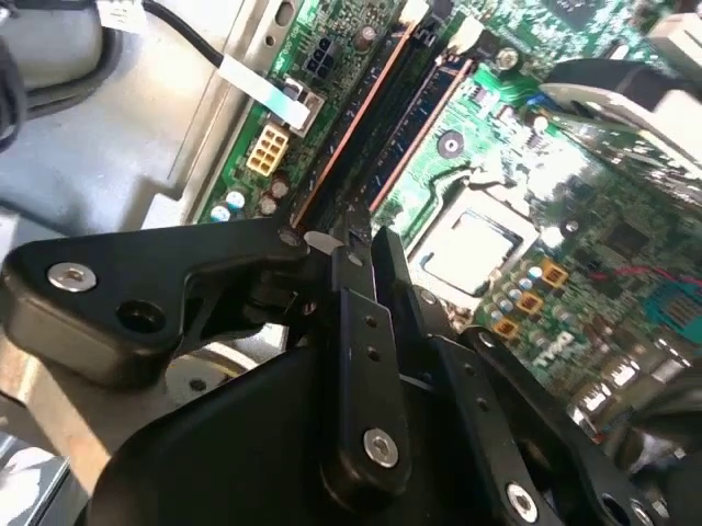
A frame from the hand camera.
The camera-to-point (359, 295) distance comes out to 100 mm.
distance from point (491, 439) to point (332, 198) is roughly 129 mm
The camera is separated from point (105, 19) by 142 mm.
